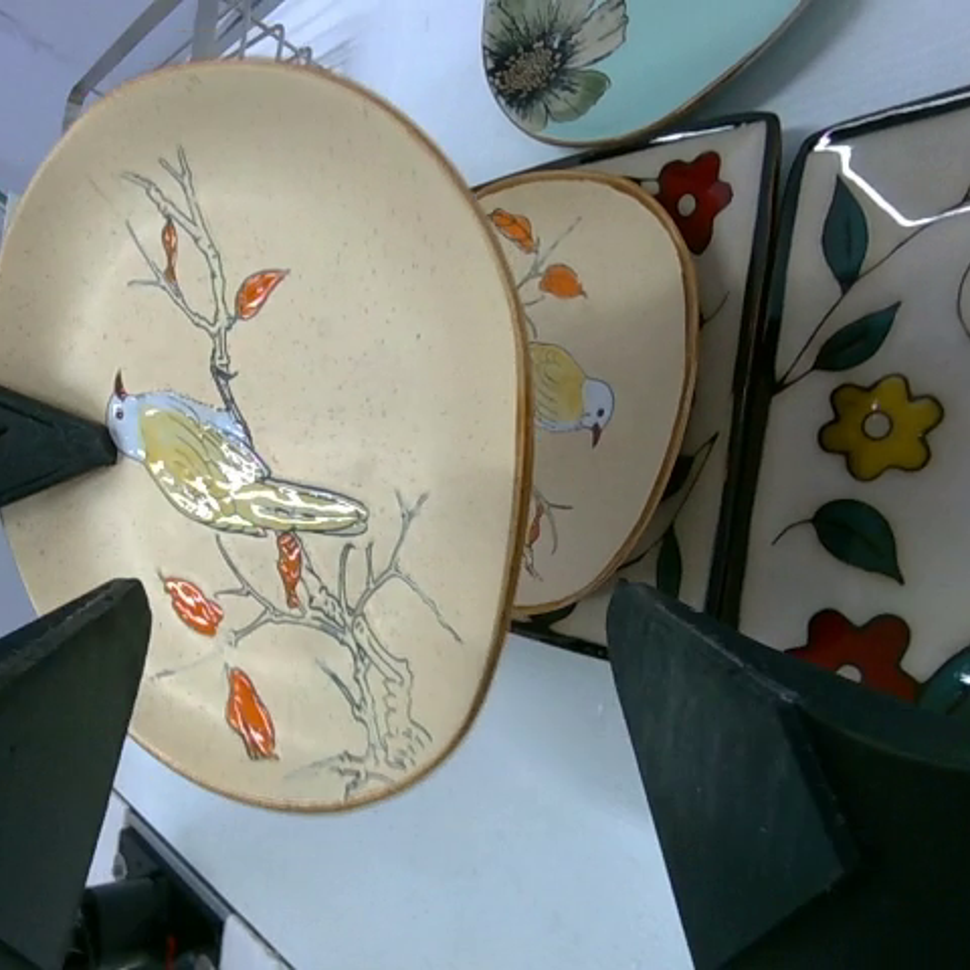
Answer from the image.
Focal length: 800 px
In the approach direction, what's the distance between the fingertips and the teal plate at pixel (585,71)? 30.4 centimeters
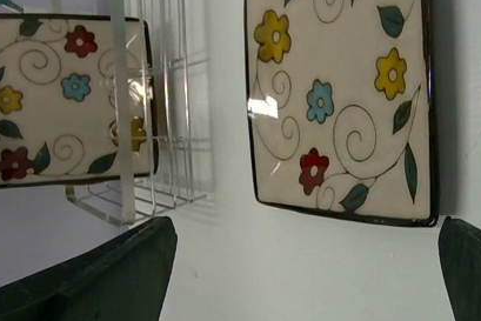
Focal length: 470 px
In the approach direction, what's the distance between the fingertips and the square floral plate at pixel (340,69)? 19.9 centimeters
